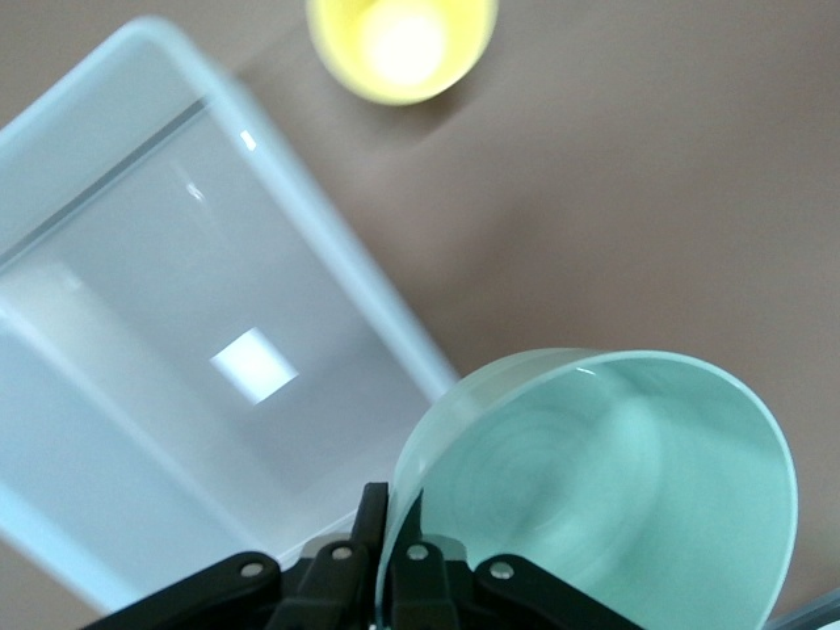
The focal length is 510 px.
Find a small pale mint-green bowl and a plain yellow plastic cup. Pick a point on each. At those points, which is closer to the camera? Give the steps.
Small pale mint-green bowl: at (631, 471), depth: about 19.0 cm
Plain yellow plastic cup: at (398, 51), depth: about 29.1 cm
Compare the depths: 19.0 < 29.1
Closer: small pale mint-green bowl
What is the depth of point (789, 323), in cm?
37.0
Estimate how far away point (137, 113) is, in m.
0.258
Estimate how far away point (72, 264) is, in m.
0.325
